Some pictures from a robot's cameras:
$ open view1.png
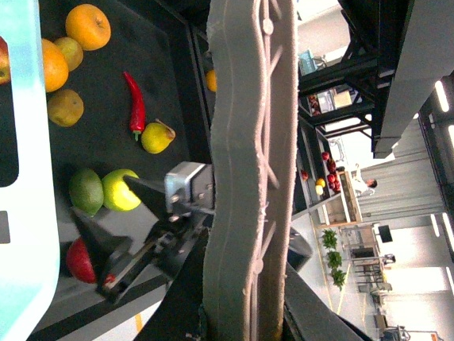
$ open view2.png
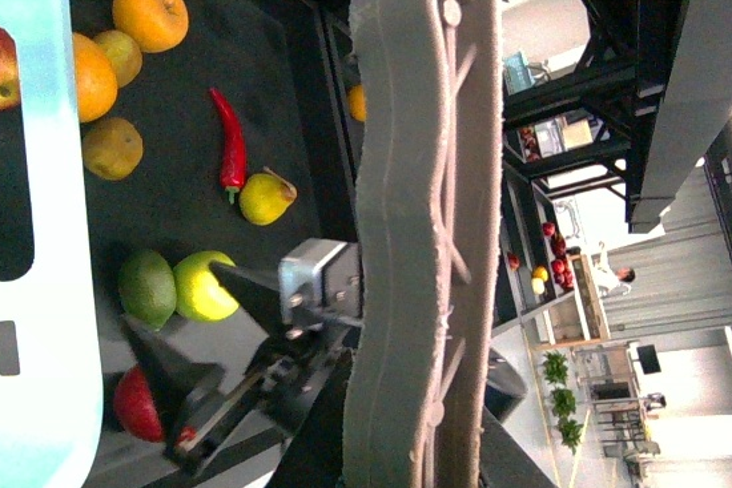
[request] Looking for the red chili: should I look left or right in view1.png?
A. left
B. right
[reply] A
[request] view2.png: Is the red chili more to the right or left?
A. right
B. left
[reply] B
